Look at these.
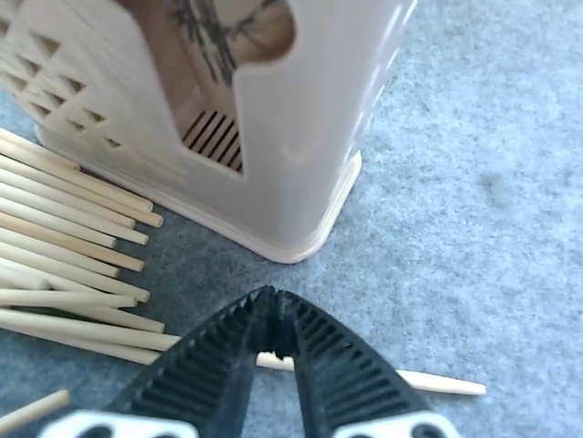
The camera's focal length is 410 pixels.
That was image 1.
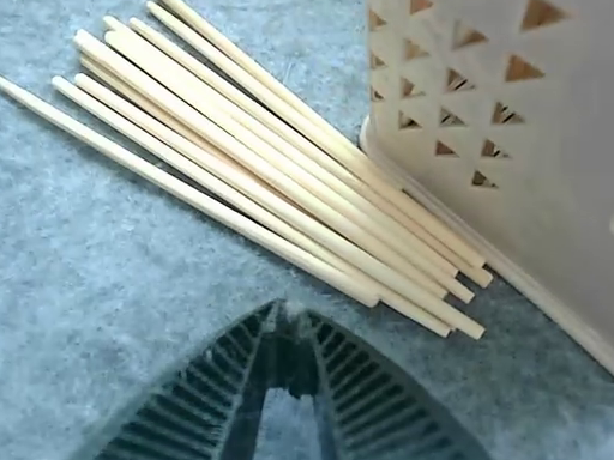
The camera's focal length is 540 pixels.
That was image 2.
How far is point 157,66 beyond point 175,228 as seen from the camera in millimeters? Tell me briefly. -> Approximately 35 mm.
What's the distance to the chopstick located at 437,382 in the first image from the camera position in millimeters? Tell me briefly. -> The chopstick located at 437,382 in the first image sits about 156 mm away.
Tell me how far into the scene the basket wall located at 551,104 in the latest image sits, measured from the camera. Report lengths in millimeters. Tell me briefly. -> About 118 mm from the camera.
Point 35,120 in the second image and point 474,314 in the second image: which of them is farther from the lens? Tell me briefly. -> Point 35,120 in the second image.
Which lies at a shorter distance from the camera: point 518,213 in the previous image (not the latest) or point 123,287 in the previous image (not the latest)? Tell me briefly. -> That's point 123,287 in the previous image (not the latest).
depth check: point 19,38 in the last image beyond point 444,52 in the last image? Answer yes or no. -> Yes
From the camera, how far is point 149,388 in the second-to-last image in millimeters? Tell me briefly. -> Maybe 82 mm.
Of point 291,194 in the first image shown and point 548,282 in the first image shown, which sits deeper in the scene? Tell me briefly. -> Point 548,282 in the first image shown is further.
